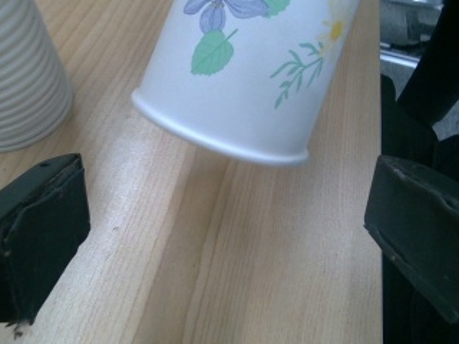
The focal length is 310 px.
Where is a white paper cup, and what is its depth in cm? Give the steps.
Position in the image: (231, 89)
Opposite edges: (161, 34), (326, 88)
Apparent size = √((326 - 161)² + (88 - 34)²) = 174 px
Physical size ≈ 5.8 cm
Distance from the camera = focal length × physical size / apparent size = 310 × 5.8 / 174 = 10.3 cm
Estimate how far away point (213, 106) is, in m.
0.096
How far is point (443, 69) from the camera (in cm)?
34.6
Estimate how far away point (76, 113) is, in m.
0.188
